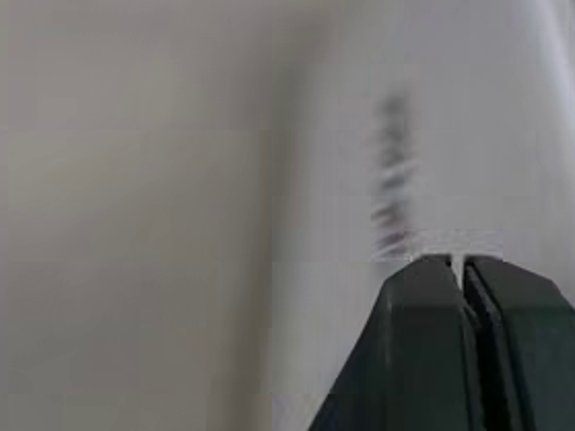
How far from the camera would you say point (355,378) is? around 0.071 m
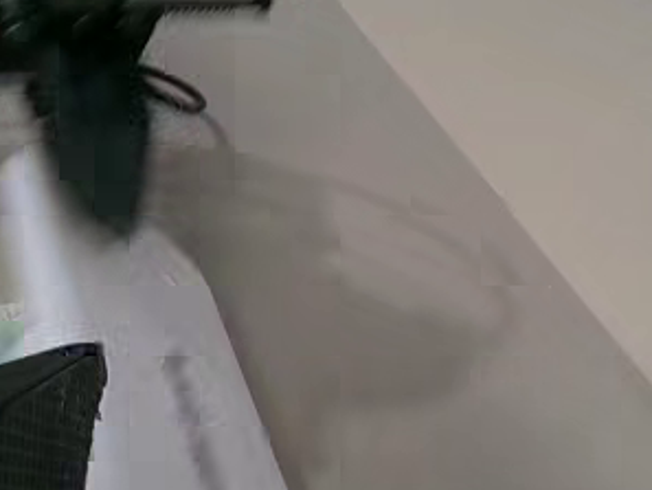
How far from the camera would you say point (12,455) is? around 0.073 m
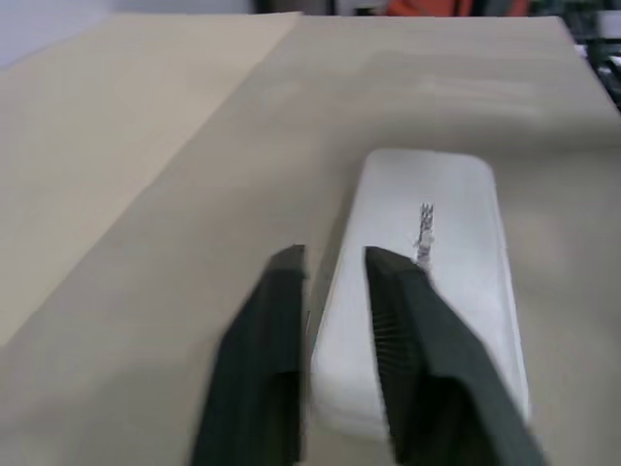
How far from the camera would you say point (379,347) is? around 0.081 m
